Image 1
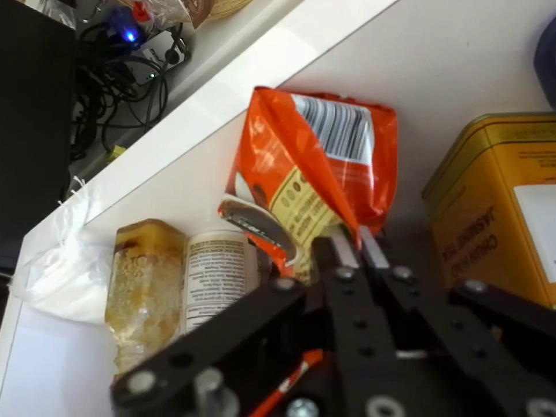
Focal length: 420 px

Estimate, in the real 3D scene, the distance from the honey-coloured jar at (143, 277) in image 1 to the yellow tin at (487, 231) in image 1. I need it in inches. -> 8.1
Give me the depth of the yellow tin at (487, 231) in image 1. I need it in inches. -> 7.9
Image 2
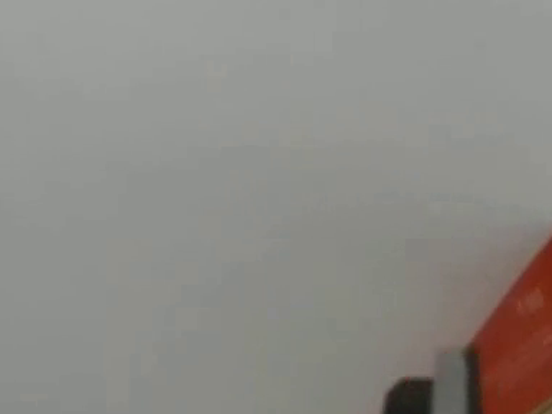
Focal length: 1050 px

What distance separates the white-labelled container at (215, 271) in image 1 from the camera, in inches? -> 11.6
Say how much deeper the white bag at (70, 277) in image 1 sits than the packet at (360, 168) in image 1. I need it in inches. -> 5.7
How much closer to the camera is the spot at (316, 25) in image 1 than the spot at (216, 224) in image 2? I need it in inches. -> 3.0
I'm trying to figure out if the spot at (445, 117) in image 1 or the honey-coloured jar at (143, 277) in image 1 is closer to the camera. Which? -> spot at (445, 117) in image 1
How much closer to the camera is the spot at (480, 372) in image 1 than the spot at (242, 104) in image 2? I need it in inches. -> 6.1
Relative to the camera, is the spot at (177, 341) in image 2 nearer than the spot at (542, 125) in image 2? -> no
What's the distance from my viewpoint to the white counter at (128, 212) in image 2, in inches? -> 10.3
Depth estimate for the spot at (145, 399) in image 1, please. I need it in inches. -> 3.2
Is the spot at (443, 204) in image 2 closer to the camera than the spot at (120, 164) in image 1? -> yes
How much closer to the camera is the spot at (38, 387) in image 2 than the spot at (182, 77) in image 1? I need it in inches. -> 17.1
